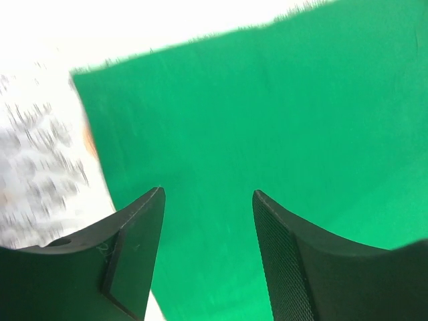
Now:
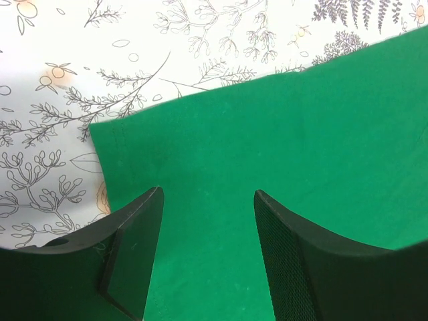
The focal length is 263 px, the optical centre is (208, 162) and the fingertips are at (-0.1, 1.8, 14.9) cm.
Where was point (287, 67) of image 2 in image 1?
[250, 25]
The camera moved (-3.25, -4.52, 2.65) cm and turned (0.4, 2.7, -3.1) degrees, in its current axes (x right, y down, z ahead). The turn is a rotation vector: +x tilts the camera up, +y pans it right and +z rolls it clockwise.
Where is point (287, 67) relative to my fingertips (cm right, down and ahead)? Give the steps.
In image 1: (250, 25)
Lens distortion: small
With the camera's turn undone = (250, 25) rotated by (-0.4, -2.7, 3.1) degrees = (244, 30)
Disparity in x = 244 − 287 = -43 px
Pixels from centre = 244 − 208 = 36 px
Depth = (focal length × move right − pixels from centre × move ahead) ÷ disparity = (263 × (-3.25) − 36 × 2.65) ÷ (-43) = (-854.75 − 95.4) ÷ (-43) = -950.15 ÷ (-43) = 22.1 cm
Right of the camera = (x − centre x) × depth ÷ focal length = (287 − 208) × 22.1 ÷ 263 = 6.6 cm
Down from the camera = (y − centre y) × depth ÷ focal length = (67 − 162) × 22.1 ÷ 263 = -8.0 cm
Offset = (right, down, depth) − fingertips = (6.6, -8.0, 22.1) − (-0.1, 1.8, 14.9) = (6.7, -9.8, 7.2) cm
Between the fingers? no
